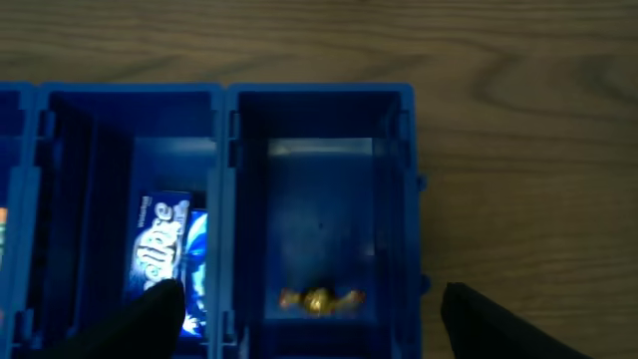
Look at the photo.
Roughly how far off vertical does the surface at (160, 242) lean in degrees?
80 degrees
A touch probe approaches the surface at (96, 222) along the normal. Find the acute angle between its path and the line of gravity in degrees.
88 degrees
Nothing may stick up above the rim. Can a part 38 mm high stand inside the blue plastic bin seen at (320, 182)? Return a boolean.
true
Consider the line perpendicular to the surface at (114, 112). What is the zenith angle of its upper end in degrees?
86 degrees
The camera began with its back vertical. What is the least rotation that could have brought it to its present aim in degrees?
82 degrees
